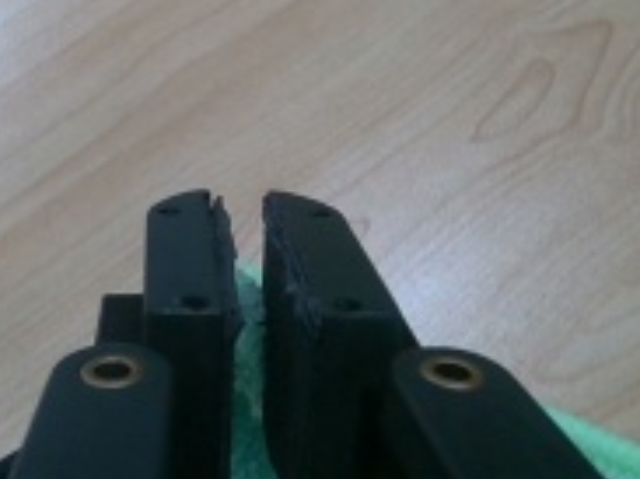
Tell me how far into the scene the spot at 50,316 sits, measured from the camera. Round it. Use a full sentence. From the lens, the spot at 50,316 is about 15 cm away.
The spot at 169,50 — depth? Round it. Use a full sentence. From the viewpoint of this photo, the spot at 169,50 is 20 cm away.
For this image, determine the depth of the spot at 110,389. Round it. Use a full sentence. The spot at 110,389 lies at roughly 7 cm from the camera.
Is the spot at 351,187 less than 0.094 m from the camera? No
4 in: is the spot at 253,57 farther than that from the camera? Yes
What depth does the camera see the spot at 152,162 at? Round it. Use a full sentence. The spot at 152,162 lies at roughly 18 cm from the camera.
